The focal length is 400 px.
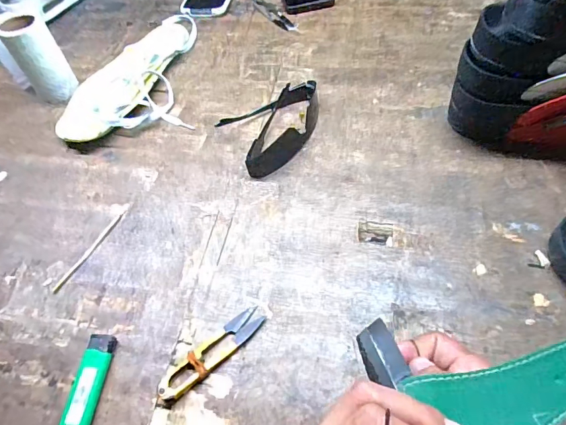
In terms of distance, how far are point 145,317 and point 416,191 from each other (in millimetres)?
291

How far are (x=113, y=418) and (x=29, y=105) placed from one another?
1.450ft

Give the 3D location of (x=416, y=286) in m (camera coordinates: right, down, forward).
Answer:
(0.118, 0.066, 0.358)

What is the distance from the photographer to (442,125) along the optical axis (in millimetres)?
457

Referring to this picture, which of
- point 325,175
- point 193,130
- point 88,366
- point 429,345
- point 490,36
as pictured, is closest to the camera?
point 429,345

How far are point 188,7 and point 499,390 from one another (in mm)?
656

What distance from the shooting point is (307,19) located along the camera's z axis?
60.5 centimetres

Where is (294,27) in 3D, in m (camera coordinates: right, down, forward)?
(0.017, -0.272, 0.597)

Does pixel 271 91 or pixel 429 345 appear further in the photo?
pixel 271 91

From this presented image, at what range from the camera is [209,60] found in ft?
1.89

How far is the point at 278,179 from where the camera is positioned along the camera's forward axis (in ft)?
1.45

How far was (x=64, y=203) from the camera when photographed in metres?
0.45

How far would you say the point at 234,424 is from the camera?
0.31m

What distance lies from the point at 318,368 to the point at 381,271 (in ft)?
0.34

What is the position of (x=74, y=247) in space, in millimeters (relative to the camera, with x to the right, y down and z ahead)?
(-214, 36, 417)

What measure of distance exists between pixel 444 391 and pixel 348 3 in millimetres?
584

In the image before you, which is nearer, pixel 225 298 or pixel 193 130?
pixel 225 298

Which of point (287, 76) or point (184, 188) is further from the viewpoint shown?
point (287, 76)

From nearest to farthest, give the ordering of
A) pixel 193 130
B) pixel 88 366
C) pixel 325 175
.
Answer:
1. pixel 88 366
2. pixel 325 175
3. pixel 193 130

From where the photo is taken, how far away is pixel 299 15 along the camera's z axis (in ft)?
2.01

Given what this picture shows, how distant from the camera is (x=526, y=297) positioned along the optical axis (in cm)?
34.0

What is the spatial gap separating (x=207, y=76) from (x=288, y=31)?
143mm

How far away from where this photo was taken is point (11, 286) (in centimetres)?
39.6
